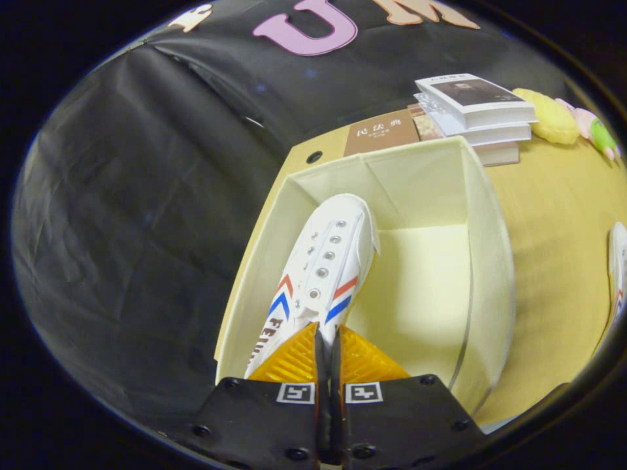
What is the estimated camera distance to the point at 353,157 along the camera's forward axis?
176 millimetres

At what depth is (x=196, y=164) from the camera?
62.8 cm

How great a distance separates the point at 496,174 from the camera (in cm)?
23.6

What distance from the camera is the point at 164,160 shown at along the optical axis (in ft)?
1.766

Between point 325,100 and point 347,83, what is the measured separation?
0.112 m

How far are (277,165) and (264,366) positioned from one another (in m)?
0.907

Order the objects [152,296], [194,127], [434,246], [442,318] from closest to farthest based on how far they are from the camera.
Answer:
[442,318]
[434,246]
[152,296]
[194,127]

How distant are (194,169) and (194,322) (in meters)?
0.592

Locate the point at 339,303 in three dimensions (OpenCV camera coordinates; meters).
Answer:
(0.016, 0.050, 0.129)

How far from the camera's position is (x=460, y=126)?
23.4 cm

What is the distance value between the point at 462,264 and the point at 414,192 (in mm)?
108

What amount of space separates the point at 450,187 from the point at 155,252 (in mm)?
721

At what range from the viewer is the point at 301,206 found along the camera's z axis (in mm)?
247

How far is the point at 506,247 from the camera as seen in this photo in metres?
0.075

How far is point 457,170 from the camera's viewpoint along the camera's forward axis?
143mm

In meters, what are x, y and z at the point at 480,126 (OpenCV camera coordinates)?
(0.247, -0.196, 0.208)

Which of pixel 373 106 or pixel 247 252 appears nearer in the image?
pixel 247 252

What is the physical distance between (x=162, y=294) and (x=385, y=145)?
0.753 m

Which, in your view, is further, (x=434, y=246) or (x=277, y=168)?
(x=277, y=168)

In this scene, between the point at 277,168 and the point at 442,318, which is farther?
the point at 277,168

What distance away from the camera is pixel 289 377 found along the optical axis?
0.076 m

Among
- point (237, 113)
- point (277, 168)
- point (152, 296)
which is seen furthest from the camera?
point (277, 168)

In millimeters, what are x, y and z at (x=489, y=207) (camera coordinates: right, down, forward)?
(107, -21, 98)
